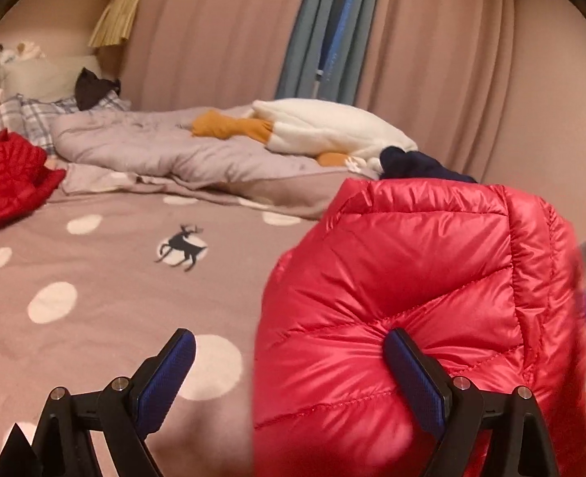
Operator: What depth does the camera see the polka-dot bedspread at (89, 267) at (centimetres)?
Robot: 23.0 cm
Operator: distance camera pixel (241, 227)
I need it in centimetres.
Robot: 38.4 cm
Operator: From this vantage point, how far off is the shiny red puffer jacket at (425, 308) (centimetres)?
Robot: 11.5 cm
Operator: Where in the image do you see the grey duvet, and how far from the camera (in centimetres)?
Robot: (163, 148), 52.5 cm
